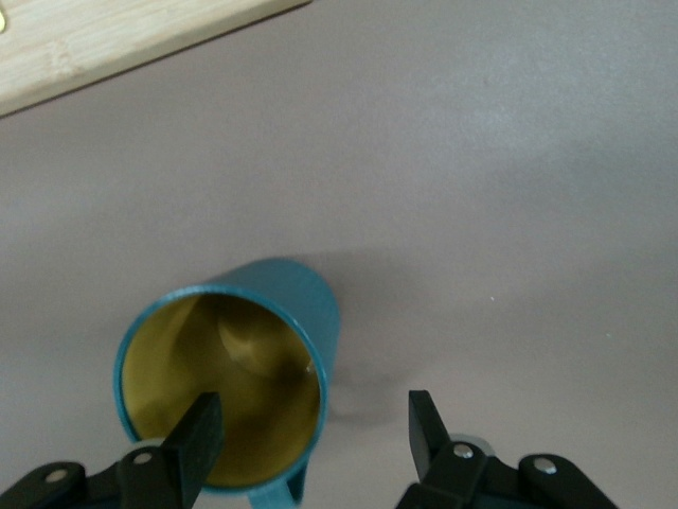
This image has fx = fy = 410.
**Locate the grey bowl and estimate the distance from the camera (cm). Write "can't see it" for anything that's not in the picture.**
can't see it

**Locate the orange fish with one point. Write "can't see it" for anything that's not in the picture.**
can't see it

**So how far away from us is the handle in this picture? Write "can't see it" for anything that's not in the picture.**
16.1cm

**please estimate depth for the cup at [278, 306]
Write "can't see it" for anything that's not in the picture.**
14.0cm

